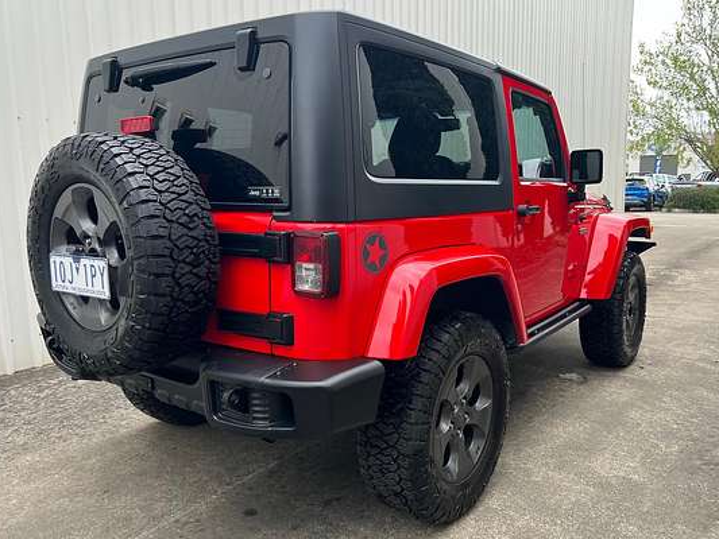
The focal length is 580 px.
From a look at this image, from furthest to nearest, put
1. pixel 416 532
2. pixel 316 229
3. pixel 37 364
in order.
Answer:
1. pixel 37 364
2. pixel 416 532
3. pixel 316 229

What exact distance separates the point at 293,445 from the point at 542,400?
1.66 meters

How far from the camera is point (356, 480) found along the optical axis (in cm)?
279

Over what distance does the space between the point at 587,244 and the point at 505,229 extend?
1281 mm

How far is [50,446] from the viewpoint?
3.22 meters

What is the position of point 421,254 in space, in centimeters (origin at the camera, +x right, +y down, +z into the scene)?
(25, -6, 230)

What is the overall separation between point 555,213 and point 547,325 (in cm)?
69

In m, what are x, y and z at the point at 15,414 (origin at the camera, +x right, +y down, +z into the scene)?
(-2.15, 0.90, 3.65)

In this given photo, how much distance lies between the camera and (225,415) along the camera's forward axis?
1978mm

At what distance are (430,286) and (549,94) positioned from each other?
2.15 m

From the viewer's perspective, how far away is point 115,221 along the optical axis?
6.55 feet

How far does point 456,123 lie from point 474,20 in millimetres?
7030

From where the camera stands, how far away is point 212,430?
3367 mm

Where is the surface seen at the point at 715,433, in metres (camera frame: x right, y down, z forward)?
(2.01, 0.92, 3.24)

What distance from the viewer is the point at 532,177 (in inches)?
128

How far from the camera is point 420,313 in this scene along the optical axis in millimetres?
2098

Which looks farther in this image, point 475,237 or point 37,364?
point 37,364

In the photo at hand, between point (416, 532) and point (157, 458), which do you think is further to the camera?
point (157, 458)

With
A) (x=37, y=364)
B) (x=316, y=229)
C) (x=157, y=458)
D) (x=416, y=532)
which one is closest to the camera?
(x=316, y=229)

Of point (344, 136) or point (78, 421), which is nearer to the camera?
point (344, 136)

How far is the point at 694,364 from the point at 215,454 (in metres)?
3.65

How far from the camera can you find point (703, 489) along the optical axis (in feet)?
8.66

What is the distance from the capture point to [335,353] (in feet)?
6.56
